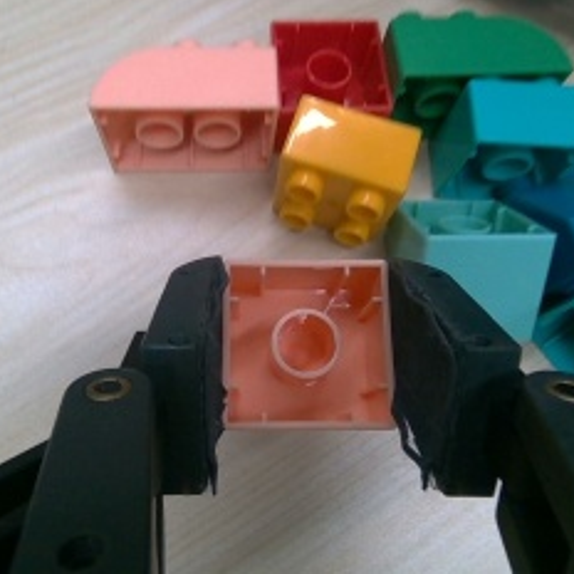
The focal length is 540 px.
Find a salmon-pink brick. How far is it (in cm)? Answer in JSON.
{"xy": [305, 345], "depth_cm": 10.8}
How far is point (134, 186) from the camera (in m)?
0.162
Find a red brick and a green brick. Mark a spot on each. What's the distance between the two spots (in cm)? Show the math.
Red brick: pixel (330, 60), depth ≈ 15.4 cm
Green brick: pixel (473, 48), depth ≈ 14.4 cm
Offset in the image plane ≈ 3.7 cm
Depth offset = 15.4 - 14.4 = 1.0 cm
Total distance = √(offset in the image plane² + depth offset²) = √(3.7² + 1.0²) = 3.8 cm
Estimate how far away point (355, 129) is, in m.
0.135
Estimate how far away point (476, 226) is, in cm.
14.6
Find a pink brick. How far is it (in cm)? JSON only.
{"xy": [186, 102], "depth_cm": 13.6}
